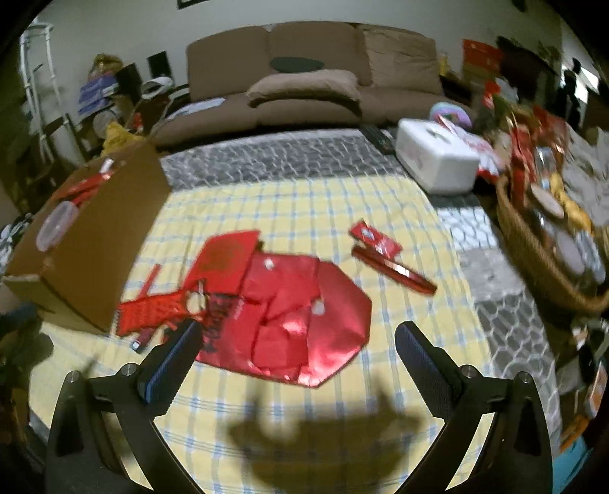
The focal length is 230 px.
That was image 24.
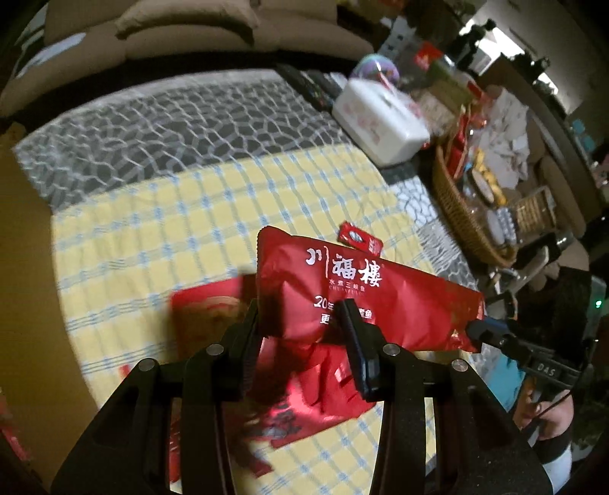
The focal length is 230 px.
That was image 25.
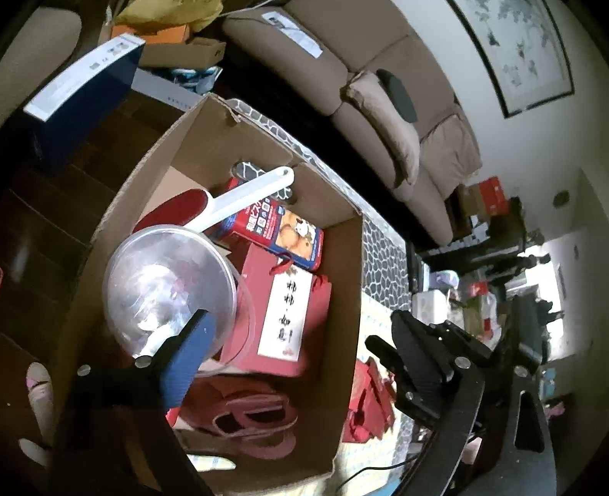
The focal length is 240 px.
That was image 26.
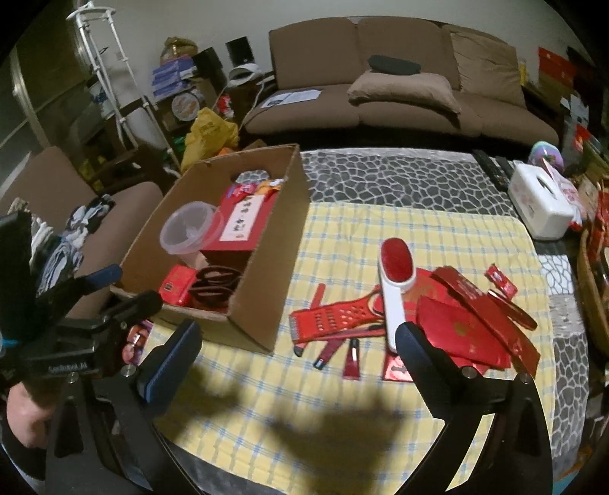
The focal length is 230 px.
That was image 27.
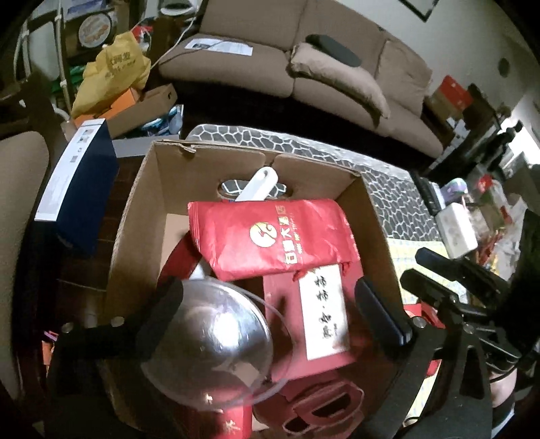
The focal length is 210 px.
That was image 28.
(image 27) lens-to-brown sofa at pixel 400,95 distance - 0.792 m.
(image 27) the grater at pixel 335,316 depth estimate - 0.327 m.
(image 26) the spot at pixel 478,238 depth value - 1.896 m.
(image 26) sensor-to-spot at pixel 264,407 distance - 0.194 m.
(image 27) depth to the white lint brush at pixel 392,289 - 0.306 m.
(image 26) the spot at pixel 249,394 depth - 0.207 m.
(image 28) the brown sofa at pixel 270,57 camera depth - 0.807 m.
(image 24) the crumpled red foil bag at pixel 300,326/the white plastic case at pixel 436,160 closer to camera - The crumpled red foil bag.
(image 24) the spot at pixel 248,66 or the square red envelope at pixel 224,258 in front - The square red envelope at pixel 224,258.
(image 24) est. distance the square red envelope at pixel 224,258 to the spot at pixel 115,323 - 0.197 m.
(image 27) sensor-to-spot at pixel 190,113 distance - 1.351 m.
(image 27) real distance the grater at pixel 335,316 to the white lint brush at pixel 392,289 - 0.090 m.
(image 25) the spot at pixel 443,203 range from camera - 0.410 m.
